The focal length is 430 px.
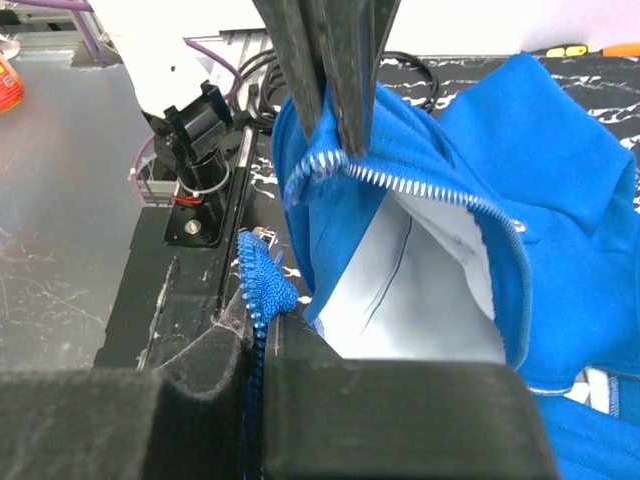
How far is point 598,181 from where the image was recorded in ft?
1.424

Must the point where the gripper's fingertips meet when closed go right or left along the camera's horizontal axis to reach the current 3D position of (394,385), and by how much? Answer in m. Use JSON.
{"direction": "right", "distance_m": 0.024}

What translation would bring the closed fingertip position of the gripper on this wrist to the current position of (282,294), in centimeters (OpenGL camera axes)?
(0.8, 0.5, 3.2)

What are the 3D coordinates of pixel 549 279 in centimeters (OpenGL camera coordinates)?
(21.1, -3.6, -41.2)

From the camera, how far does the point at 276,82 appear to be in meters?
0.668

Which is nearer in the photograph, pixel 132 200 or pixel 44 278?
pixel 44 278

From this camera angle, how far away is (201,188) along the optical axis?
0.527m

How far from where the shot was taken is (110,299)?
0.480m

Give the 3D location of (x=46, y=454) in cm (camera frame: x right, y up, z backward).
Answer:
(-1.9, -1.5, -2.8)

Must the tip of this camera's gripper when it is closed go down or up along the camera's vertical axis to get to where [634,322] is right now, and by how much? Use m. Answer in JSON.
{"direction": "down", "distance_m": 0.054}

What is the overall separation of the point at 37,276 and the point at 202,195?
223 millimetres

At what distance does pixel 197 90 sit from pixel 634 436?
47.2cm

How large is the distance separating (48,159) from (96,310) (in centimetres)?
27.7

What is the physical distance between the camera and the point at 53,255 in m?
0.516

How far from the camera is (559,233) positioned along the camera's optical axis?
16.98 inches

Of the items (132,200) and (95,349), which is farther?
(132,200)

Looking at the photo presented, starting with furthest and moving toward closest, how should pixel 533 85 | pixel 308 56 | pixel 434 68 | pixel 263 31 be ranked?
pixel 263 31 > pixel 434 68 > pixel 533 85 > pixel 308 56

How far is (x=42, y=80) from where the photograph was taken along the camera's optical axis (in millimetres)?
705

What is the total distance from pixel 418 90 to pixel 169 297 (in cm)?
44.8

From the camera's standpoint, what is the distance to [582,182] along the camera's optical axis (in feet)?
1.438

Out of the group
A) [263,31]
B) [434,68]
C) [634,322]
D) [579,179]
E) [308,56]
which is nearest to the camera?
[308,56]

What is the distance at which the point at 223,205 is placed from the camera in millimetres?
537

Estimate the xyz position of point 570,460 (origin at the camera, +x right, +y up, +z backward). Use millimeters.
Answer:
(191, -169, -341)

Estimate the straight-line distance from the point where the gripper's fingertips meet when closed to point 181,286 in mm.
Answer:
369

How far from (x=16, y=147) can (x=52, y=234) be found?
19.7 cm

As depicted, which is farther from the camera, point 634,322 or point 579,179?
point 579,179

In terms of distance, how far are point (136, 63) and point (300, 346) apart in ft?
1.263
